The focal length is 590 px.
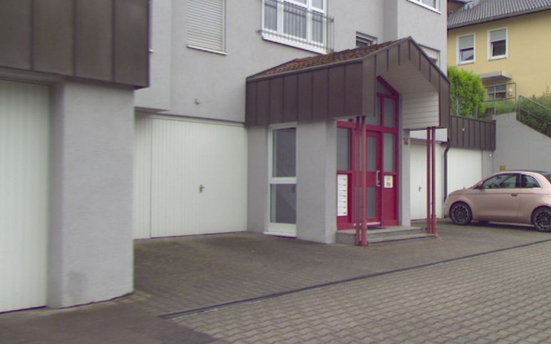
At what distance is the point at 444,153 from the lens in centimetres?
1857

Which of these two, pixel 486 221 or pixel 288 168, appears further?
pixel 486 221

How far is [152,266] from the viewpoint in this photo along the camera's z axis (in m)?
8.46

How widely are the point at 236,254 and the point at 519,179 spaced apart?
866 centimetres

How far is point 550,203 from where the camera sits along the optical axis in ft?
46.2

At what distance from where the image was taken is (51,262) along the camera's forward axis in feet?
21.5

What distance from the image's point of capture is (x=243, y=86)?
42.5 feet

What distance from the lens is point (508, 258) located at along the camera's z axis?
9500 mm

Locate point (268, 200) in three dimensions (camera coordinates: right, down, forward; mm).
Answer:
(-124, 600, 12720)

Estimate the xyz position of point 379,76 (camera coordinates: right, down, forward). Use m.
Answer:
(2.30, -2.01, 12.71)

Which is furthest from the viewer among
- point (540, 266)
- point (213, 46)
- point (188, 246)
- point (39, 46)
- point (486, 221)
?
point (486, 221)

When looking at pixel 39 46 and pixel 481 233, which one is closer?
pixel 39 46

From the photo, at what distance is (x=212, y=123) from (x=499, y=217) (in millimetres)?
7975

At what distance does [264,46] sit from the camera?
13379 mm

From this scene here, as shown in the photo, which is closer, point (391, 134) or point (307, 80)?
point (307, 80)

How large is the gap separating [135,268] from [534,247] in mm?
7518

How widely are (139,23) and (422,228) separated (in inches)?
383

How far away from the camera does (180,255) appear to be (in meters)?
9.35

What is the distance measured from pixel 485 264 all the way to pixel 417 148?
892 cm

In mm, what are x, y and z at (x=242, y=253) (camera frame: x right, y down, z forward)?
(-528, 1292, 9818)

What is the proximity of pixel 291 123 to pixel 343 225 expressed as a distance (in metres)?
2.31

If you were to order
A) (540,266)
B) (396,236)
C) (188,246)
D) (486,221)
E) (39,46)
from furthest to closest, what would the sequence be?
1. (486,221)
2. (396,236)
3. (188,246)
4. (540,266)
5. (39,46)

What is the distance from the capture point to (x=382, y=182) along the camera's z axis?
12746 millimetres
